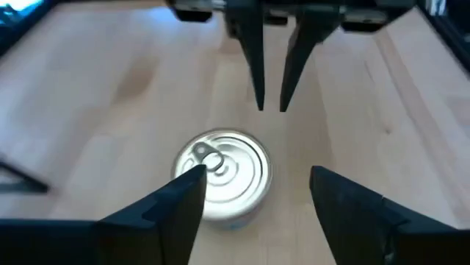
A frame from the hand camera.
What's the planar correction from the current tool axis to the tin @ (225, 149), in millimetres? Move 21 mm left and 33 mm down.
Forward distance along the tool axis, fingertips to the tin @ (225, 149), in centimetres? Still 10.6 cm.
